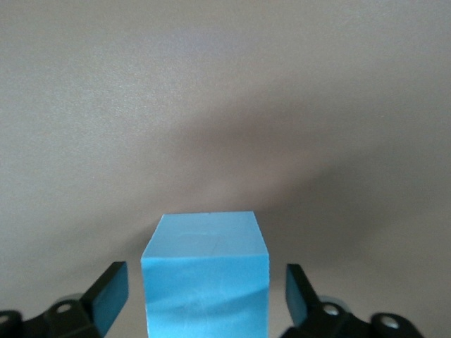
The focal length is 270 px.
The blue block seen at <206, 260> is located 0.04 m from the end effector's fingertips.
